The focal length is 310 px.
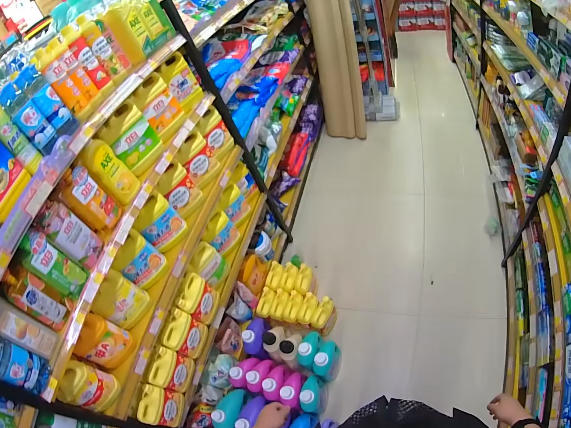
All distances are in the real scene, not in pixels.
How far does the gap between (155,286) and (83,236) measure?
1.050 ft

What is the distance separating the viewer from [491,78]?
1.386 m

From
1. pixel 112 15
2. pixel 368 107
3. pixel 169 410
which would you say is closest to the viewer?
pixel 112 15

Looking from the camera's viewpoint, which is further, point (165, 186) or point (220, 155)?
point (220, 155)

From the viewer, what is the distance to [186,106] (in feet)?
3.299

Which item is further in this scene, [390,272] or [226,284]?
[390,272]

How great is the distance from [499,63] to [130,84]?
5.331 ft

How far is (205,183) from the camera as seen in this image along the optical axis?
1.132 meters

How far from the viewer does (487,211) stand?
1.471 meters

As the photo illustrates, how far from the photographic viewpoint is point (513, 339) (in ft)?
3.148

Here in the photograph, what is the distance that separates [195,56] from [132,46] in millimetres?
287

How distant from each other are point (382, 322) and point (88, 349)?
48.67 inches

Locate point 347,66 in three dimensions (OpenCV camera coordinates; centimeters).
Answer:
(42.6, -100.7, 190.9)

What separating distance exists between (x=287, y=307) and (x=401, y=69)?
2.350m

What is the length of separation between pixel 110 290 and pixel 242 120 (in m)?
0.913

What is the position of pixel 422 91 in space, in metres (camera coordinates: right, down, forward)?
(1.141, -1.015, 2.240)

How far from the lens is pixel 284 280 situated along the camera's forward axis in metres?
1.493

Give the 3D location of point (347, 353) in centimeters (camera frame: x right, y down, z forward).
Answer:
(29.7, 65.7, 132.9)

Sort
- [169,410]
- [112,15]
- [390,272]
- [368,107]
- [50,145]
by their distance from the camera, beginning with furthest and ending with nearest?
[368,107], [390,272], [169,410], [112,15], [50,145]

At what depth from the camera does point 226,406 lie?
1.118 m

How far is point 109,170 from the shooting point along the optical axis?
2.389 feet

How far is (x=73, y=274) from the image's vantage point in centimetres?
62.7

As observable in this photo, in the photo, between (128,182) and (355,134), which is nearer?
(128,182)
